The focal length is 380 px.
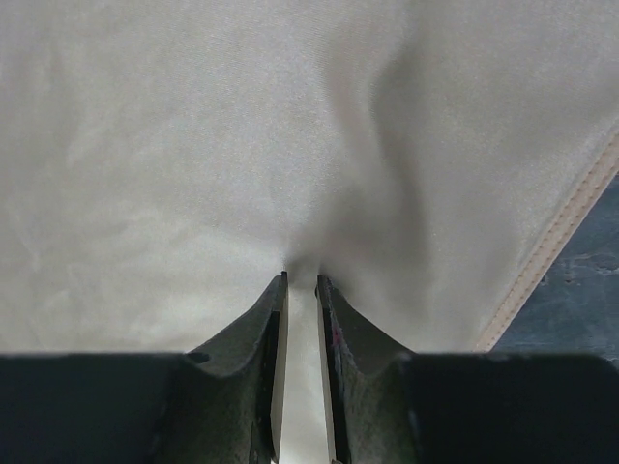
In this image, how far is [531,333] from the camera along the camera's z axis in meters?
0.142

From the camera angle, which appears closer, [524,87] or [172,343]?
[524,87]

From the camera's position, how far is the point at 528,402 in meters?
0.032

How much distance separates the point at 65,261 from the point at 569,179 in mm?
212

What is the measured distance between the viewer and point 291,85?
0.131 m

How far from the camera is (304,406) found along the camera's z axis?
182 mm

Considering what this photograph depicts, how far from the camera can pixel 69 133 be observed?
0.520 feet

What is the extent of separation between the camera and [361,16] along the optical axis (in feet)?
0.381

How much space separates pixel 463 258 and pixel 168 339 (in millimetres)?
138

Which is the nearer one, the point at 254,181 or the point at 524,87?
the point at 524,87

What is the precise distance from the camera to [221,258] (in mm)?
160

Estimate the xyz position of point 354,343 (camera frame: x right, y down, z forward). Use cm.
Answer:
(1.0, 2.4, 8.3)

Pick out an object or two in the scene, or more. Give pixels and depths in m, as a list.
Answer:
- napkin [194, 145]: 0.146 m

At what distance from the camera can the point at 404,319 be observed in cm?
15.3

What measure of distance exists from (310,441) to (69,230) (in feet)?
0.508

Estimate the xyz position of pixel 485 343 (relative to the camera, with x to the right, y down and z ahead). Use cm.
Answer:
(7.1, 4.4, 15.0)

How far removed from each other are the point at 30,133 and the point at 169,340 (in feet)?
0.362

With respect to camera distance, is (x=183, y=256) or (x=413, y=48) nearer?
(x=413, y=48)
